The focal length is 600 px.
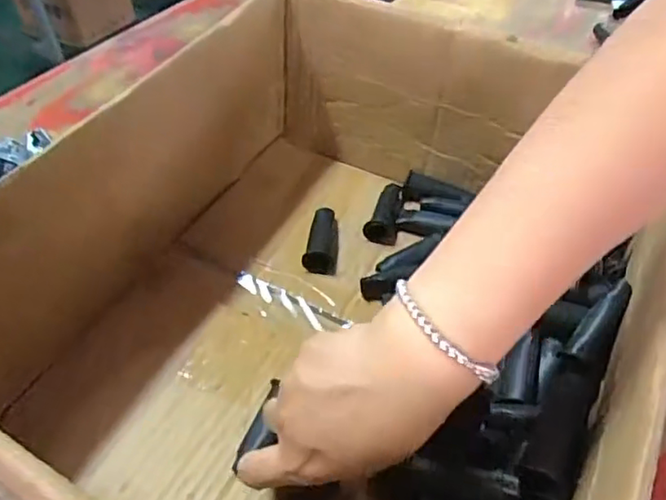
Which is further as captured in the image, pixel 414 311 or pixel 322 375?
pixel 322 375

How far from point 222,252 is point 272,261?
4.9 centimetres

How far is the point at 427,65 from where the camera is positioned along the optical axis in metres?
0.475

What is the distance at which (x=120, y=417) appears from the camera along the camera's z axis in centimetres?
43.4

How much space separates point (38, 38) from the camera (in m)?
2.421

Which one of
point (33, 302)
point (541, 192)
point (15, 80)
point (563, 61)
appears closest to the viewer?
point (541, 192)

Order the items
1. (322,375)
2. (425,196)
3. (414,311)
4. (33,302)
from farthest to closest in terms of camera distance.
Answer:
(425,196) > (33,302) > (322,375) > (414,311)

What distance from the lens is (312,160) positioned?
1.908 ft

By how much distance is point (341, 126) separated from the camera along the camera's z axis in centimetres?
55.6

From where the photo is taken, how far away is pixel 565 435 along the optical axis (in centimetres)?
34.9

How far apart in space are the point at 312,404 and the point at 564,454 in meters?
0.155

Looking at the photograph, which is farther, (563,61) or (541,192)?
(563,61)

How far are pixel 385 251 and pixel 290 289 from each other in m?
0.086

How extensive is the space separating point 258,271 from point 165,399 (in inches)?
4.97

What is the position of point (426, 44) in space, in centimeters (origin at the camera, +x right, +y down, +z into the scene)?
(7.2, -15.8, 46.3)

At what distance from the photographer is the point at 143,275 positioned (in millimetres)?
459

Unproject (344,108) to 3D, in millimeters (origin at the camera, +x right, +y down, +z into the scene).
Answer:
(10, -128, 543)

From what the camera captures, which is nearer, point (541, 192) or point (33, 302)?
point (541, 192)

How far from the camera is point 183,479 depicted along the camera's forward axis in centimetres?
36.6

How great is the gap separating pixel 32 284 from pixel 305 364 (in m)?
0.192

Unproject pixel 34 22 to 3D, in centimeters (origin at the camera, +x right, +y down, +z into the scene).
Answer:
(-120.9, -92.2, 240.8)

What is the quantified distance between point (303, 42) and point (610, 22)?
0.586 m

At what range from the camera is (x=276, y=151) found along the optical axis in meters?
0.585
